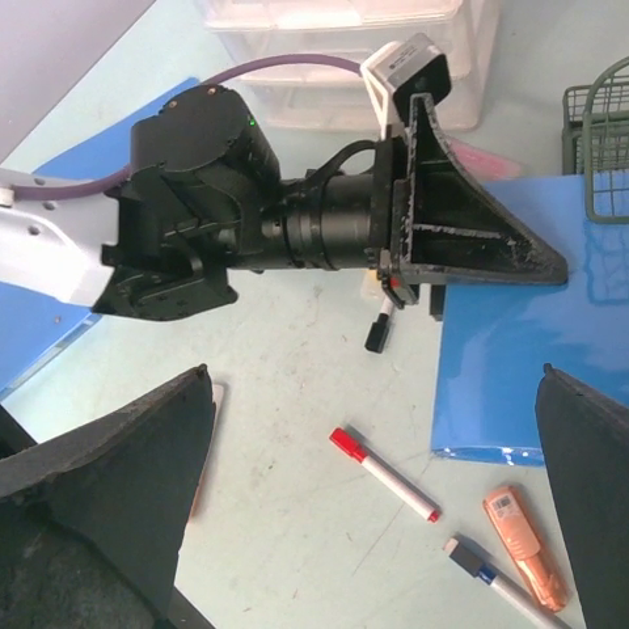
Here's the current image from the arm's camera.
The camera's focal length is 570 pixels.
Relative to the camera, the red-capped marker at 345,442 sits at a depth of forty-five centimetres.
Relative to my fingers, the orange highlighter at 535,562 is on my right.
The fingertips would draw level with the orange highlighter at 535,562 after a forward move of three centimetres.
